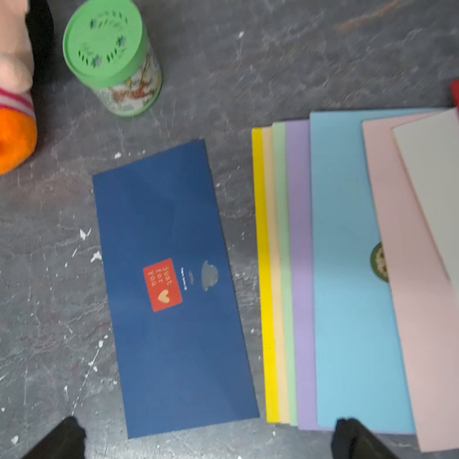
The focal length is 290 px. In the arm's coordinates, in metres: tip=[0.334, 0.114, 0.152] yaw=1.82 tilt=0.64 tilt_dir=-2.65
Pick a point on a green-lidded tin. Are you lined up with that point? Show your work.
Green-lidded tin: at (109, 55)
Where the gripper would land if it went straight down: (249, 360)
Error right in the picture ≈ -0.101 m
Error up in the picture ≈ 0.218 m
Picture right, in the arm's axes = (cos(yaw), sin(yaw)) = (cos(1.82), sin(1.82)) = (-0.247, 0.969)
Picture up, in the arm's axes = (-sin(yaw), cos(yaw)) = (-0.969, -0.247)
Move = error right × picture right + error up × picture up = -0.101 × (-0.247, 0.969) + 0.218 × (-0.969, -0.247) = (-0.186, -0.152) m
Target = tip + move = (0.334, 0.114) + (-0.186, -0.152) = (0.148, -0.038) m
Length of the move = √((-0.186)² + (-0.152)²) = 0.240 m
Lined up (within 0.02 m)? 0.240 ≥ 0.02, so no
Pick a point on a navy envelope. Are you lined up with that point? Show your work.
Navy envelope: at (182, 354)
Where the gripper would land if it went straight down: (249, 360)
Error right in the picture ≈ -0.056 m
Error up in the picture ≈ 0.004 m
Picture right, in the arm's axes = (cos(yaw), sin(yaw)) = (cos(1.82), sin(1.82)) = (-0.247, 0.969)
Picture up, in the arm's axes = (-sin(yaw), cos(yaw)) = (-0.969, -0.247)
Move = error right × picture right + error up × picture up = -0.056 × (-0.247, 0.969) + 0.004 × (-0.969, -0.247) = (0.010, -0.055) m
Target = tip + move = (0.334, 0.114) + (0.010, -0.055) = (0.344, 0.059) m
Length of the move = √(0.010² + (-0.055)²) = 0.056 m
Lined up (within 0.02 m)? 0.056 ≥ 0.02, so no
